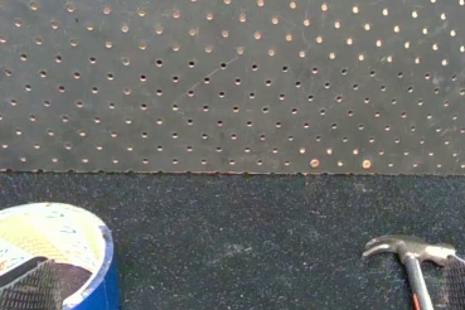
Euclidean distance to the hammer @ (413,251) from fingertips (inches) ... 9.6
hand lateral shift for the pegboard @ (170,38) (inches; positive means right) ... -2.6
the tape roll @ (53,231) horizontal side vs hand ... left
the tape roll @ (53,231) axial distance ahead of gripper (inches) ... 4.8
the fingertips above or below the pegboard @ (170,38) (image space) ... below
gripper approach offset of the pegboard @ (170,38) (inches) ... 9.6
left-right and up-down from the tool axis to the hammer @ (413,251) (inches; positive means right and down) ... (4.6, 5.7)
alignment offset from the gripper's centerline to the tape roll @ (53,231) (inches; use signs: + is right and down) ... (-5.0, 4.0)
